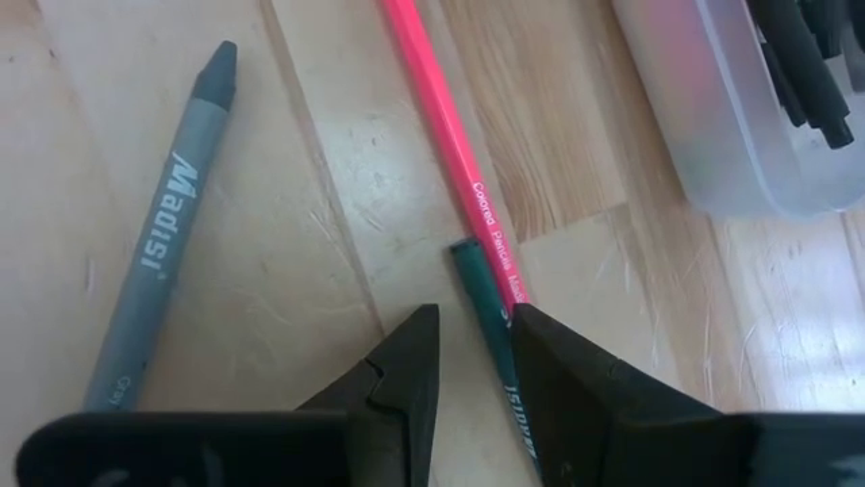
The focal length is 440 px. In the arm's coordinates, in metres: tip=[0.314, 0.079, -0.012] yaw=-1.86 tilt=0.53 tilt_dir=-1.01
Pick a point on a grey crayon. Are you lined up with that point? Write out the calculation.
Grey crayon: pixel (152, 276)
Going straight down, the gripper lands at: (464, 318)
Offset right in the picture ≈ -0.071 m
Offset up in the picture ≈ 0.011 m
Picture right, in the arm's axes = (cos(yaw), sin(yaw)) = (cos(-1.86), sin(-1.86)) = (-0.285, -0.958)
Picture up, in the arm's axes = (-sin(yaw), cos(yaw)) = (0.958, -0.285)
Move = offset right × picture right + offset up × picture up = -0.071 × (-0.285, -0.958) + 0.011 × (0.958, -0.285) = (0.031, 0.065) m
New position = tip + move = (0.314, 0.079) + (0.031, 0.065) = (0.345, 0.144) m
Distance to move = √(0.031² + 0.065²) = 0.072 m
Lined up (within 0.02 m)? 0.072 ≥ 0.02, so no
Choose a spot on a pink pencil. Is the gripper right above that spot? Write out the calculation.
Pink pencil: pixel (415, 46)
Going straight down, the gripper lands at: (464, 318)
Offset right in the picture ≈ -0.014 m
Offset up in the picture ≈ 0.070 m
Picture right, in the arm's axes = (cos(yaw), sin(yaw)) = (cos(-1.86), sin(-1.86)) = (-0.285, -0.958)
Picture up, in the arm's axes = (-sin(yaw), cos(yaw)) = (0.958, -0.285)
Move = offset right × picture right + offset up × picture up = -0.014 × (-0.285, -0.958) + 0.070 × (0.958, -0.285) = (0.071, -0.007) m
New position = tip + move = (0.314, 0.079) + (0.071, -0.007) = (0.385, 0.072) m
Distance to move = √(0.071² + (-0.007)²) = 0.071 m
Lined up (within 0.02 m)? 0.071 ≥ 0.02, so no
